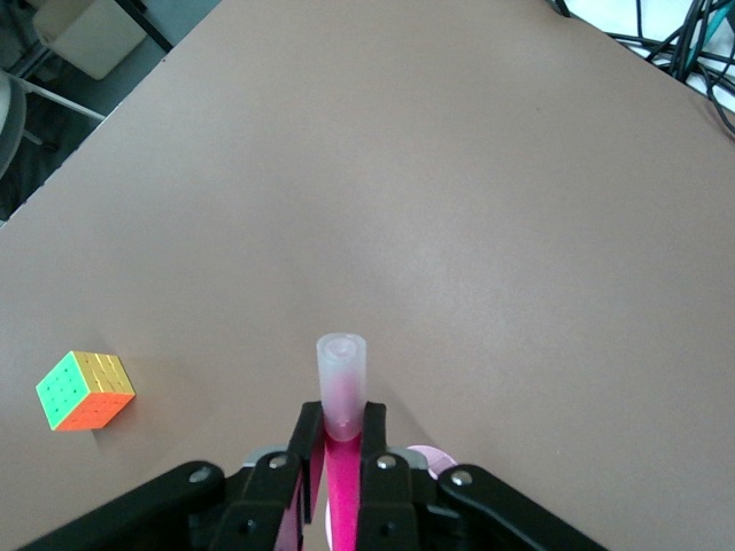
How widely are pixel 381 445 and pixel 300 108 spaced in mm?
476

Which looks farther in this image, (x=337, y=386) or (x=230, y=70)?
(x=230, y=70)

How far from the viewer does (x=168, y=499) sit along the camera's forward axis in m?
0.101

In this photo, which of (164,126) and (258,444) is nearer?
(258,444)

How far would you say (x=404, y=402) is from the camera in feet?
1.301

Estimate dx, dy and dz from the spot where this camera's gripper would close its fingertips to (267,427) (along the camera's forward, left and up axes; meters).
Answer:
(0.273, 0.092, -0.083)

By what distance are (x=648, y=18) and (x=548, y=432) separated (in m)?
0.384

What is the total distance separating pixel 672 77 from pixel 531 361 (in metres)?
0.281

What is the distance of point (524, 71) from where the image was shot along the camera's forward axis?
438 mm

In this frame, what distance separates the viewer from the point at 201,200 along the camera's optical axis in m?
0.544

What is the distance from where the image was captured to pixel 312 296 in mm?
456

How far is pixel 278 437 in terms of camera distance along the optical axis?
430 mm

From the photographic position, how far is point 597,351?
13.93 inches

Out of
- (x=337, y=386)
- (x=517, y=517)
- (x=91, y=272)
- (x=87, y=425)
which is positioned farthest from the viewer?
(x=91, y=272)

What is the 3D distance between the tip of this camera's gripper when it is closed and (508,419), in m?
0.240

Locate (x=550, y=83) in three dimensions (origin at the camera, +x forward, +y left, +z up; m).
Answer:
(0.425, -0.173, 0.190)

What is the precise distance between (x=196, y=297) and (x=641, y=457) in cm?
45.2

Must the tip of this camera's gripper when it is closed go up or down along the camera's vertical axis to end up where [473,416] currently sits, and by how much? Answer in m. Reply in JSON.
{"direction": "down", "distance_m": 0.052}

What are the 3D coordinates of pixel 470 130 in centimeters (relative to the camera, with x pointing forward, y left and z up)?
(44.2, -9.9, 15.0)

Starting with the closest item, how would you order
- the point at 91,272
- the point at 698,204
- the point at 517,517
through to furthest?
1. the point at 517,517
2. the point at 698,204
3. the point at 91,272

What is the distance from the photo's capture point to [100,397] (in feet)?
1.527

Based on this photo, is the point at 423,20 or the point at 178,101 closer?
the point at 423,20

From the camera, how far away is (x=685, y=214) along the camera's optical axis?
357 millimetres

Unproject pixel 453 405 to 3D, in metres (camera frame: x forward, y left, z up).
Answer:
(0.382, -0.071, -0.108)

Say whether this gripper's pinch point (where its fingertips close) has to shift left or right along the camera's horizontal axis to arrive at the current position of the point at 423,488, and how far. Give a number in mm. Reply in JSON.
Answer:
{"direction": "right", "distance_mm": 24}

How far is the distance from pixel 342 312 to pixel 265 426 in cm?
13.5

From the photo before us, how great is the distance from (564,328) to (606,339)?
0.032 meters
